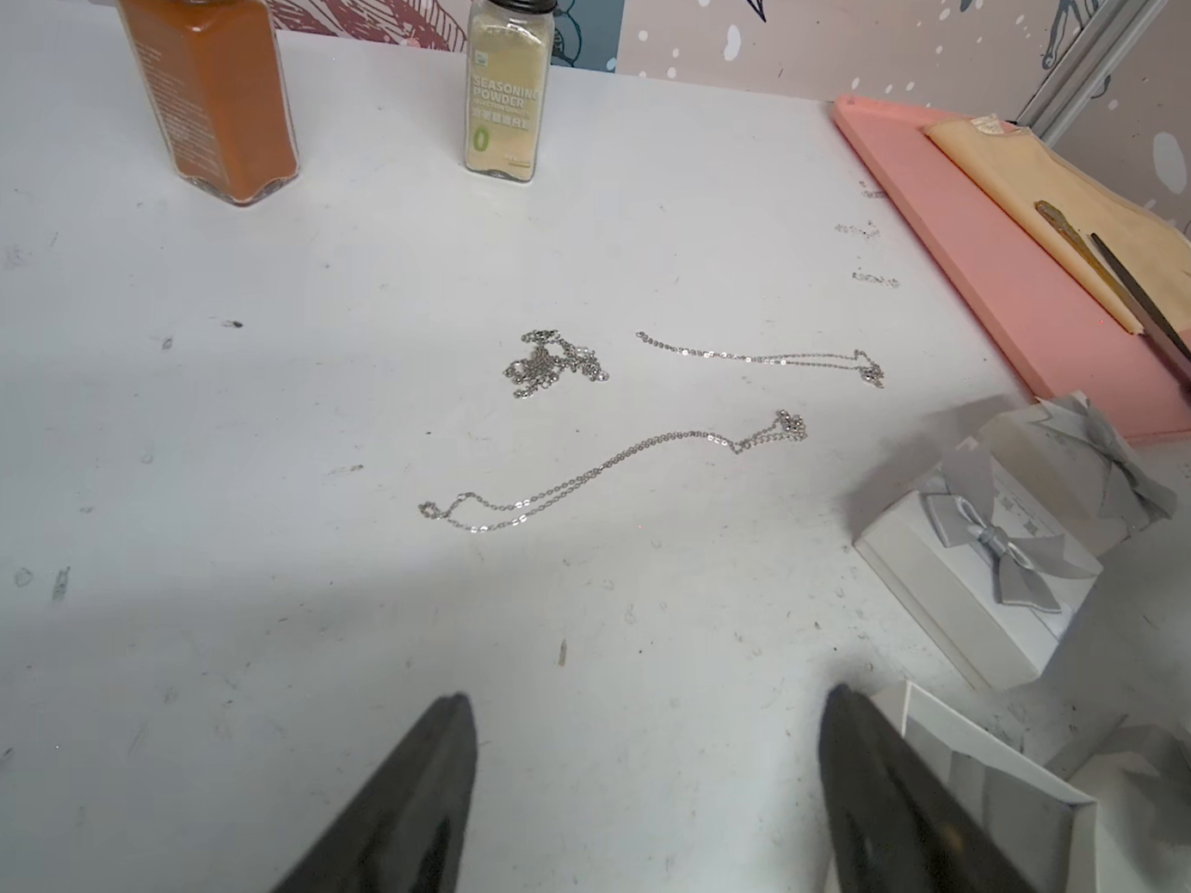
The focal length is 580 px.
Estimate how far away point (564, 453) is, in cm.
25.9
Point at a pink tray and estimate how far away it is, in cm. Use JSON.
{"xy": [1065, 347], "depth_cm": 42.0}
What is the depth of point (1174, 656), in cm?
28.3
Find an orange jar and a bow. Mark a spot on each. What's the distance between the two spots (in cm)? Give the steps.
Orange jar: at (199, 24), depth ≈ 23.2 cm
Bow: at (962, 508), depth ≈ 24.7 cm
Offset in the image plane ≈ 36.5 cm
Depth offset = 24.7 - 23.2 = 1.5 cm
Total distance = √(offset in the image plane² + depth offset²) = √(36.5² + 1.5²) = 36.5 cm
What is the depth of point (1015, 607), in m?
0.229
